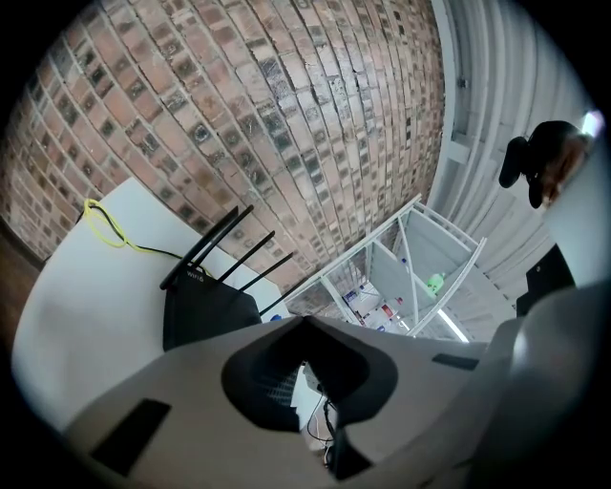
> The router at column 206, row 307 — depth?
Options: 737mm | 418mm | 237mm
237mm
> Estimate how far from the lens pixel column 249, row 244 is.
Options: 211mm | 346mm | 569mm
569mm
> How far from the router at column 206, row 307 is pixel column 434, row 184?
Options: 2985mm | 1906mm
1906mm
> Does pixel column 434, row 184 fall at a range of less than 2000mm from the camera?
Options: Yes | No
Yes
